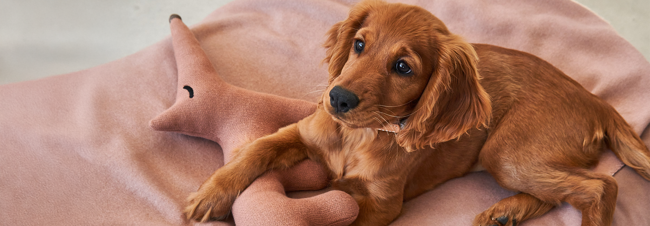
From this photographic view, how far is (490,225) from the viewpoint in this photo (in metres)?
2.50

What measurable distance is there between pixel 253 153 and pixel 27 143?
138 centimetres

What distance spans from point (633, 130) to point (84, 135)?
3.30 metres

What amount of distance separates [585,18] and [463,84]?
7.22ft

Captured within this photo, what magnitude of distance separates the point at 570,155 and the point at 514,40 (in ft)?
4.00

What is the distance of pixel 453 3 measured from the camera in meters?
3.63

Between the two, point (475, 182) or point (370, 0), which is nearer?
point (370, 0)

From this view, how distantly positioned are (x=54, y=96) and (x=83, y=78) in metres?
0.25

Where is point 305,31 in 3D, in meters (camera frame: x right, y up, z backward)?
(-0.16, 0.67, -3.68)

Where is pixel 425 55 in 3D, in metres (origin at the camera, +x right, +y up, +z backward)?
(0.46, 0.26, -2.03)

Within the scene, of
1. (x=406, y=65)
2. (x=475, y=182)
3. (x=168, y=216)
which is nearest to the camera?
(x=406, y=65)

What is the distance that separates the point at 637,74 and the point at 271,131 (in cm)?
257

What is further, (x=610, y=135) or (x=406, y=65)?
(x=610, y=135)

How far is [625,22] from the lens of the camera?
5.31 m

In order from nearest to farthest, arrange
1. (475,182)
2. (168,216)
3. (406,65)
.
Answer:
(406,65) < (168,216) < (475,182)

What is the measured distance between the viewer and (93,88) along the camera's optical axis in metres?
3.01

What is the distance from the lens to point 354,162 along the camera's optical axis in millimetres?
2414

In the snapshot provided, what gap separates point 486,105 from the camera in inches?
80.7

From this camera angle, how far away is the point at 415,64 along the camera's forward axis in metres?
1.99

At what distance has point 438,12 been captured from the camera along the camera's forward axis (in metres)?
3.69

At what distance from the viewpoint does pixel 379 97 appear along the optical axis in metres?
1.97

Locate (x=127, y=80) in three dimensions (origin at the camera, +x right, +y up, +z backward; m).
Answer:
(-1.37, 0.22, -3.10)
